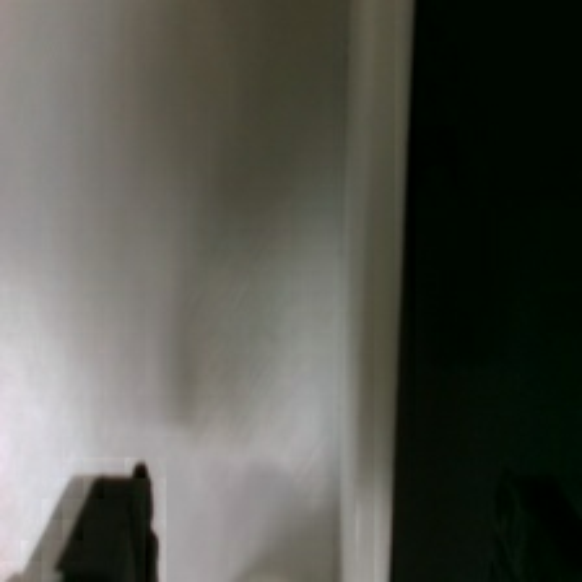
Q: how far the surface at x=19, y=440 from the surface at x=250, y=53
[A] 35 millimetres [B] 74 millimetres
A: [B] 74 millimetres
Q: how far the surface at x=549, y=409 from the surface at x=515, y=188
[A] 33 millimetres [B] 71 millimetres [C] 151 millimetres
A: [A] 33 millimetres
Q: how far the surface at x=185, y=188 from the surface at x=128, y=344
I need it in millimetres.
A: 24 millimetres
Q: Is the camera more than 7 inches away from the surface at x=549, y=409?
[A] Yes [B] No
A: [B] No
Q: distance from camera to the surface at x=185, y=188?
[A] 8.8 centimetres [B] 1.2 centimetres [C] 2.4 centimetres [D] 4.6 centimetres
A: [A] 8.8 centimetres
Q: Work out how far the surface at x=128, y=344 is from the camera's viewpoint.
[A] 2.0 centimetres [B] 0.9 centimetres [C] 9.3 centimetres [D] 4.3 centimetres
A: [C] 9.3 centimetres
